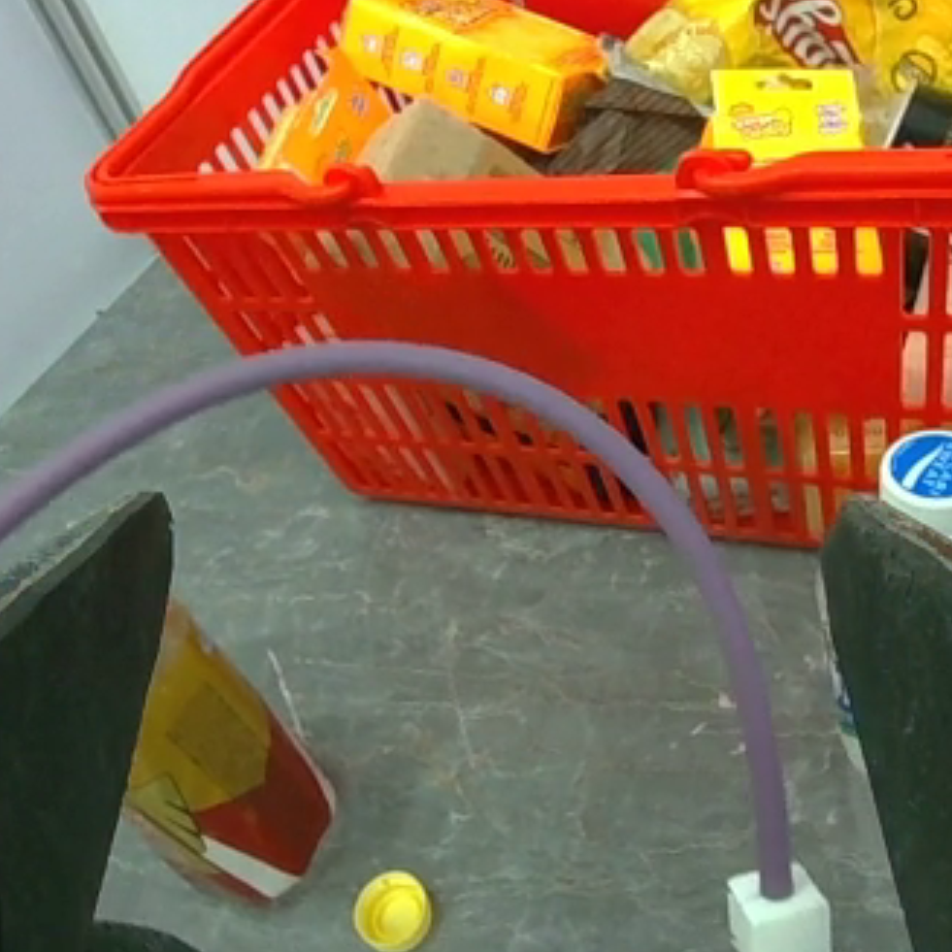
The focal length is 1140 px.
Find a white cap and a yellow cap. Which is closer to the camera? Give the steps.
White cap: pixel (938, 473), depth ≈ 31.4 cm
Yellow cap: pixel (394, 906), depth ≈ 46.8 cm
Compare the depths: 31.4 < 46.8
Answer: white cap
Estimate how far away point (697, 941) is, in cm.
43.2
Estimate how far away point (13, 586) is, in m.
0.110
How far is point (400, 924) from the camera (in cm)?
46.3
